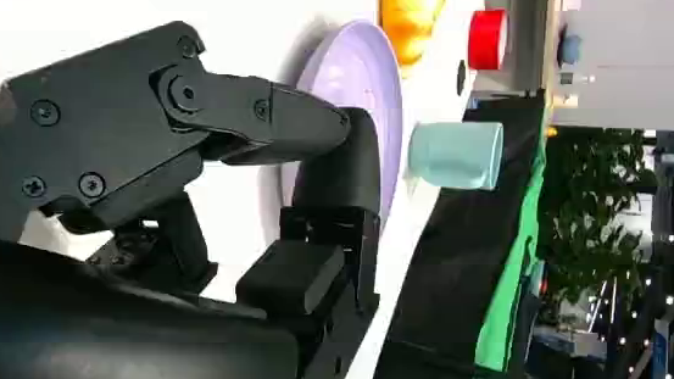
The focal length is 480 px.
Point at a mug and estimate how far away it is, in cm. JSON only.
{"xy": [457, 155], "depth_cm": 53.4}
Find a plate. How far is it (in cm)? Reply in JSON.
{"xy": [372, 72], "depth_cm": 40.1}
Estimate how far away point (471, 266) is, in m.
0.96
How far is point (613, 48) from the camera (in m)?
2.11
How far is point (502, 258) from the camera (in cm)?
94.8
